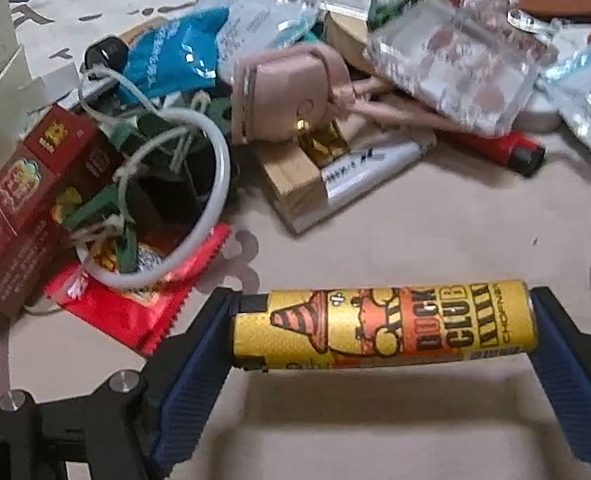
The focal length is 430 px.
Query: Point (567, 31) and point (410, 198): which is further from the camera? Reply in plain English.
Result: Of point (567, 31) and point (410, 198), the one sitting further away is point (567, 31).
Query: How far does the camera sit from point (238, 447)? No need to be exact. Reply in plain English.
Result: The camera is separated from point (238, 447) by 119 mm.
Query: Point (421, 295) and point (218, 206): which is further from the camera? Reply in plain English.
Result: Of point (421, 295) and point (218, 206), the one with the larger depth is point (218, 206).
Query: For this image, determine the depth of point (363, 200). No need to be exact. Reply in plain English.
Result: In this image, the depth of point (363, 200) is roughly 176 mm.
